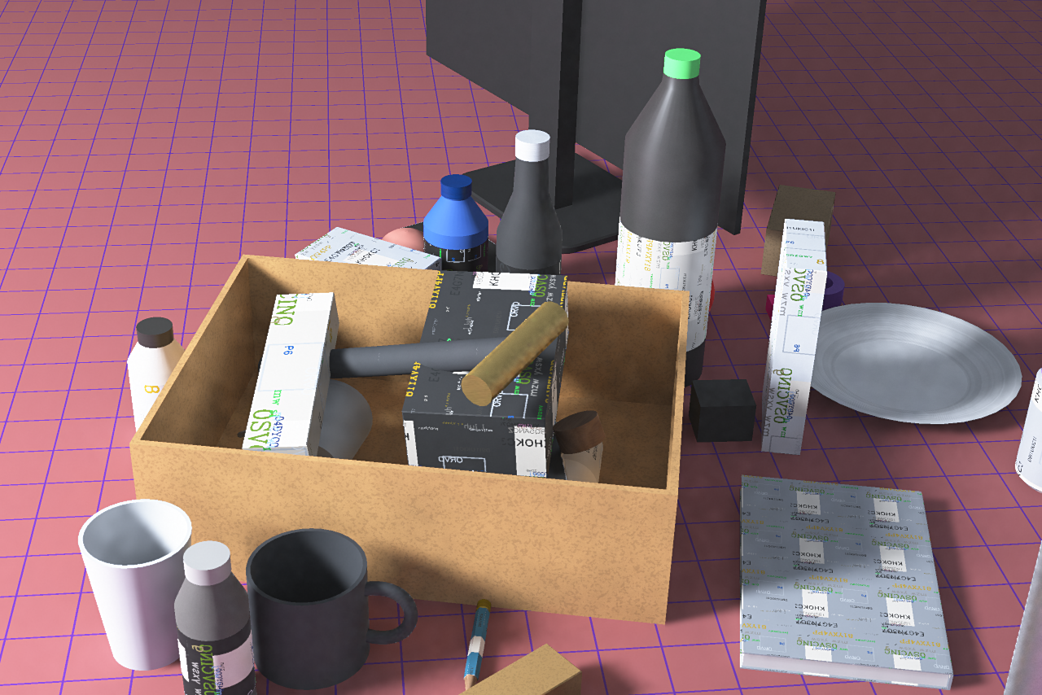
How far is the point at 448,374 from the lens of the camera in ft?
3.88

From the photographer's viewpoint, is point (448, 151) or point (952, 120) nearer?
point (448, 151)

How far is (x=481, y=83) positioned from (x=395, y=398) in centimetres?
56.5

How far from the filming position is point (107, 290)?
1547 mm

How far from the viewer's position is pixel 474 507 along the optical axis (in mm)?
1102

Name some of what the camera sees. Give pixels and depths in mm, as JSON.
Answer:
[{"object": "bottle", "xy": [673, 197], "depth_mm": 1309}]

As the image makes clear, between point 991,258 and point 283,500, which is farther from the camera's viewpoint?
point 991,258

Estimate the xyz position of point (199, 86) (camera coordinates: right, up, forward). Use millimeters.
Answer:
(-426, 346, 2020)

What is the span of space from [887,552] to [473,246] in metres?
0.50

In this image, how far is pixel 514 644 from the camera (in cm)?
111.5

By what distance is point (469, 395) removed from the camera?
111.6 cm

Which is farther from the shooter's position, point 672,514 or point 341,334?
point 341,334

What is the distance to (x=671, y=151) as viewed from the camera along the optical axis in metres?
1.29

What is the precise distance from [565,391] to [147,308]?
438mm

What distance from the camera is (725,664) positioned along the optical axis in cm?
110.2

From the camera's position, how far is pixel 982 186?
71.49 inches

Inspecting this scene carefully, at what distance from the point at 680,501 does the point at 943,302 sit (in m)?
0.46

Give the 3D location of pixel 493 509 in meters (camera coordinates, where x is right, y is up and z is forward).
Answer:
(-0.020, -0.118, 1.101)
